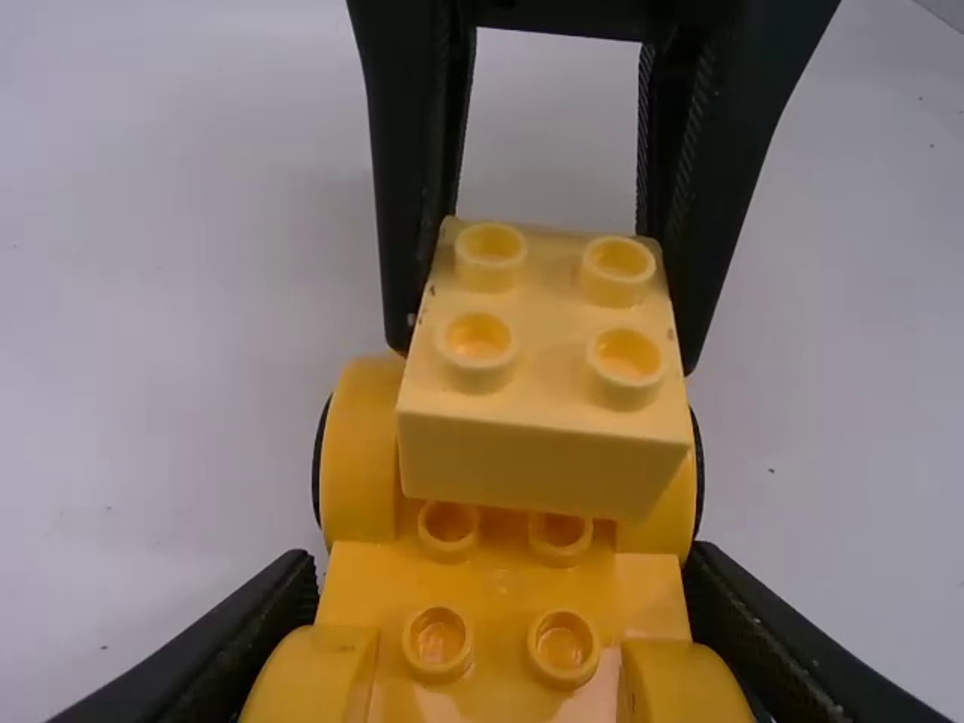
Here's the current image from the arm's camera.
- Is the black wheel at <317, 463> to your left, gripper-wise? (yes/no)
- yes
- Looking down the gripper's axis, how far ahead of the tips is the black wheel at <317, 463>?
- 0.7 centimetres
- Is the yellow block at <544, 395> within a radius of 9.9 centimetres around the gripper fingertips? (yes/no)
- yes
